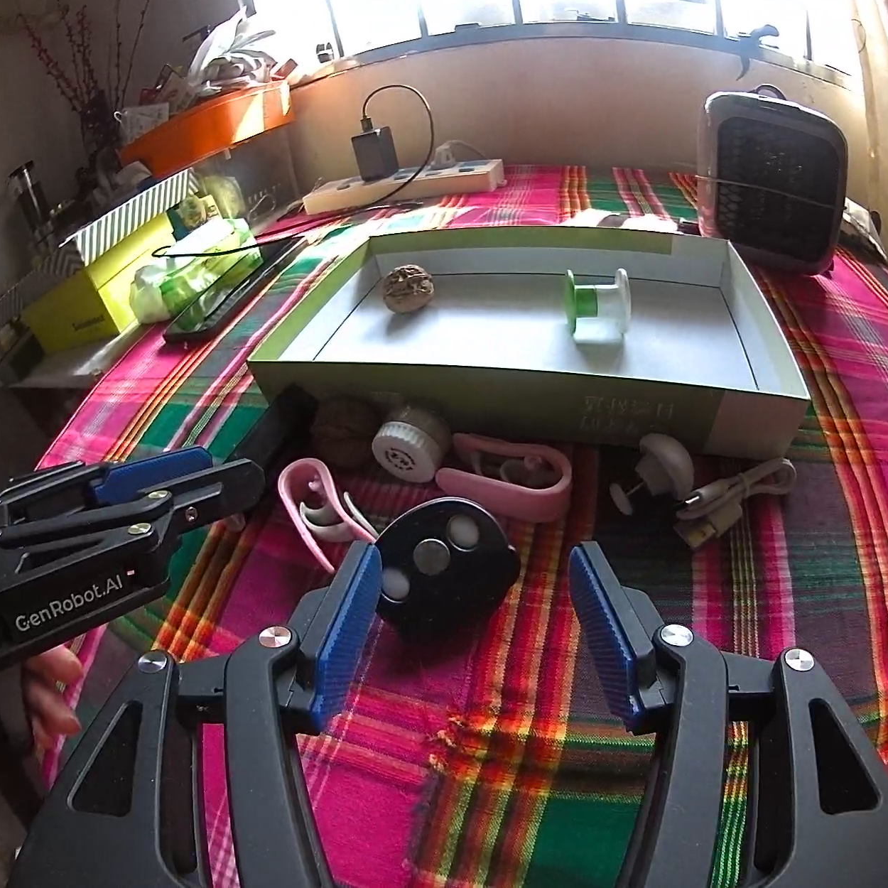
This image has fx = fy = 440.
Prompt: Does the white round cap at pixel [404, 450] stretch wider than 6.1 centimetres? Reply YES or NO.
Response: NO

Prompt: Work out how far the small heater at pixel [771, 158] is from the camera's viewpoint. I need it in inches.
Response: 7.7 inches

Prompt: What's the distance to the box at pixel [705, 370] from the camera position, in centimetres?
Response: 18.9 centimetres

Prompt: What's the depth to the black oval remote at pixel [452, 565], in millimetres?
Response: 125 millimetres

